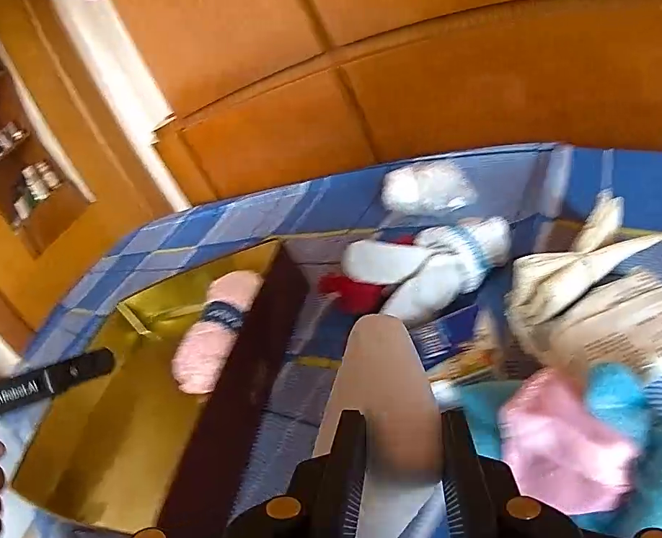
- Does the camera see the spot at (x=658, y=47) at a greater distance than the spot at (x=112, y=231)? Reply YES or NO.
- NO
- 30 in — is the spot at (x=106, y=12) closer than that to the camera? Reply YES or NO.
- NO
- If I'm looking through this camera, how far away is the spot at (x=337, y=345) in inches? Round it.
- approx. 13 in
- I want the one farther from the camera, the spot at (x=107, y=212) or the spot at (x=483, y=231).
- the spot at (x=107, y=212)
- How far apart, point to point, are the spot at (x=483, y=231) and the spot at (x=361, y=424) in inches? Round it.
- approx. 8 in
